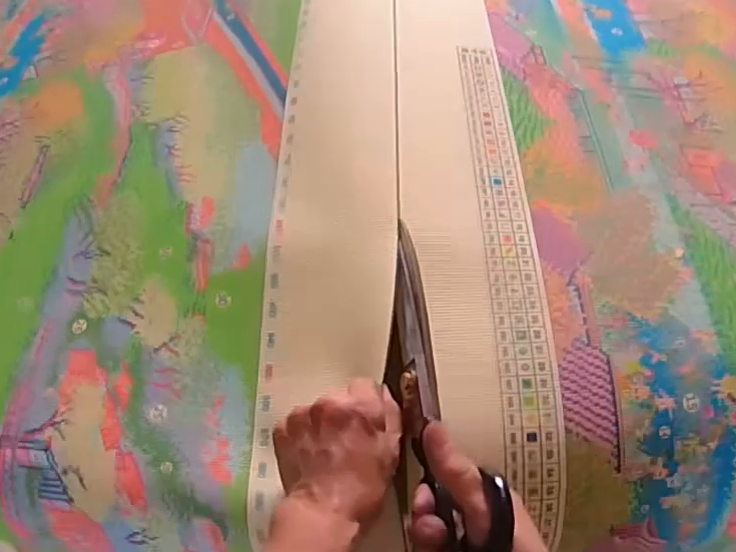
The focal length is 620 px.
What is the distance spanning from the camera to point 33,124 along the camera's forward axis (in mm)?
602

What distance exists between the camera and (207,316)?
451 millimetres

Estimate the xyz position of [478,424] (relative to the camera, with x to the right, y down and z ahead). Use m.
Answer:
(0.068, 0.091, 0.369)

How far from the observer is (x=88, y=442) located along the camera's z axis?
0.39 meters

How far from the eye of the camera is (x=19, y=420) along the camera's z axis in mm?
400

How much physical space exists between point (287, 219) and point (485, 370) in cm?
19.5

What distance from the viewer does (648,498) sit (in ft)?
1.16

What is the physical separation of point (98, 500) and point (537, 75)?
20.64 inches

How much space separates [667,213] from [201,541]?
431 mm

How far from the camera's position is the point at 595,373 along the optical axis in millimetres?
379

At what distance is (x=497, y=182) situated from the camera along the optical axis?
47.9 centimetres

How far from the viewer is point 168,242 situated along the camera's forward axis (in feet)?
1.61

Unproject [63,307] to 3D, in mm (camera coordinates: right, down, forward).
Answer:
(-252, 23, 467)

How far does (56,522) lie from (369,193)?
13.40 inches

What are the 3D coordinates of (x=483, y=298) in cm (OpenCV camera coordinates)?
(7.8, 1.5, 41.4)

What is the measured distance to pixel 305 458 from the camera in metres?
0.33
